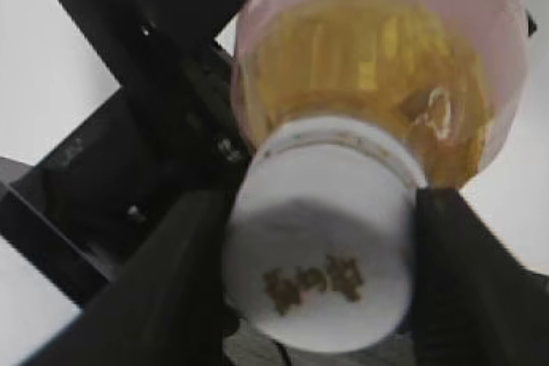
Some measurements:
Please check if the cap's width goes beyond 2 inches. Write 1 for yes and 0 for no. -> 0
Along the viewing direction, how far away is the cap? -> 4.3 inches
